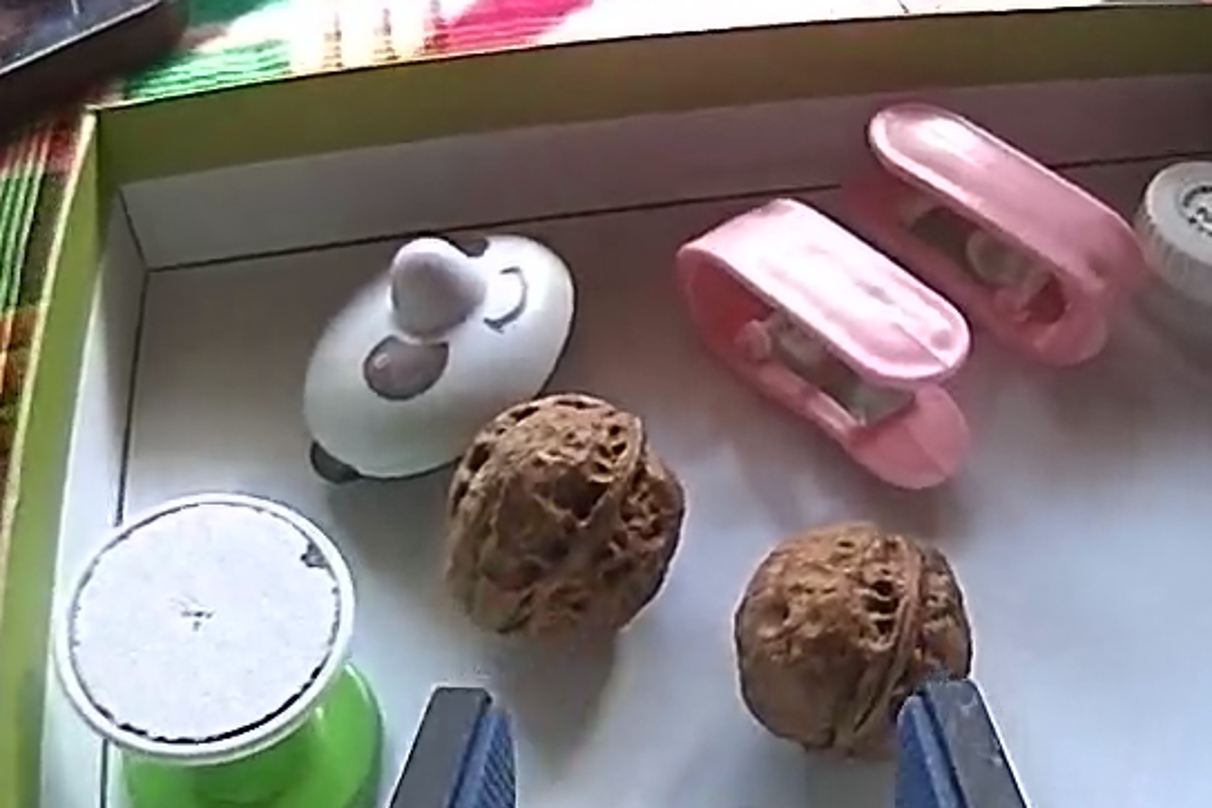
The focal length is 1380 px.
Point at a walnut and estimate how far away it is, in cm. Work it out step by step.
Location: (568, 514)
Endpoints: (562, 633), (570, 394)
Apparent size = √((570 - 562)² + (633 - 394)²) = 239 px
Actual size ≈ 2.9 cm
Distance from the camera = focal length × actual size / apparent size = 1380 × 2.9 / 239 = 16.7 cm
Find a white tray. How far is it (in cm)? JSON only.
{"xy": [1188, 675], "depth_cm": 17.6}
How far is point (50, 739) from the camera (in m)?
0.143
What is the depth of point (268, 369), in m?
0.206
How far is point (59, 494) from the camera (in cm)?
16.1
